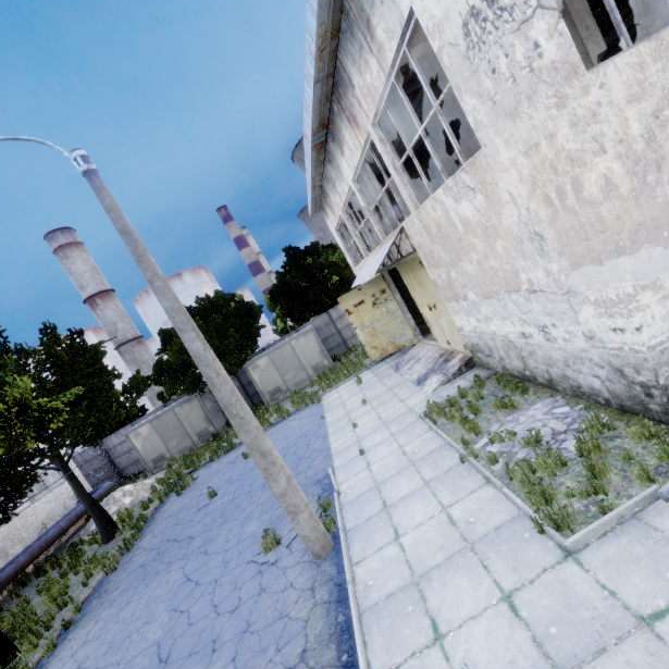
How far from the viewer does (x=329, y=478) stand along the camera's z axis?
10.0 metres

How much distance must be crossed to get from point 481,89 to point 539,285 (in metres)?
3.51

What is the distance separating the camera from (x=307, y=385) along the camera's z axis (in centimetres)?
2422

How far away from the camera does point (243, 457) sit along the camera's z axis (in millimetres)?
15882

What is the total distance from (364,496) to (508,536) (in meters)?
3.62

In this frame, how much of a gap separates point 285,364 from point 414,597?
19.5m

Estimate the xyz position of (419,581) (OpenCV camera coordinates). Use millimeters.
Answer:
(1307, 3793, 5329)

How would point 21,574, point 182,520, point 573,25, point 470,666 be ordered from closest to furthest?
point 470,666 → point 573,25 → point 182,520 → point 21,574

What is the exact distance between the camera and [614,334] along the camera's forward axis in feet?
18.1

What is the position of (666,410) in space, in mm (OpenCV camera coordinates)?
(5183, 1191, 5358)

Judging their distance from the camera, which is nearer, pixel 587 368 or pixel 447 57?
pixel 447 57

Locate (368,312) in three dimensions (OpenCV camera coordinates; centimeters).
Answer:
(175, -111, 1785)

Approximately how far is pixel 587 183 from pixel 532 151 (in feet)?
2.96

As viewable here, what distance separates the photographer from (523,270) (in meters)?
6.77

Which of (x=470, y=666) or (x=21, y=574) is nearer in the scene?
(x=470, y=666)

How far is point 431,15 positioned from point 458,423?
810 cm

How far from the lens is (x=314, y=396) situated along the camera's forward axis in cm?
1866

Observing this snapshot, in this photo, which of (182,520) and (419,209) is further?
(182,520)

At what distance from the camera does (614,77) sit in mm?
4859

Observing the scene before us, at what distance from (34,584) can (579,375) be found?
2241 cm

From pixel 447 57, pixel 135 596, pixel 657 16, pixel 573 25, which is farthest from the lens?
pixel 657 16

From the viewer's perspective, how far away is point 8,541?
57.4ft

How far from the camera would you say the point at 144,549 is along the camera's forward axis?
12431 mm
